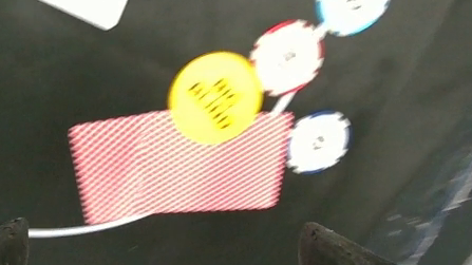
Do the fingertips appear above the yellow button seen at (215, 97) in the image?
no
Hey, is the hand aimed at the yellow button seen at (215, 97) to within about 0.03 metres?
no
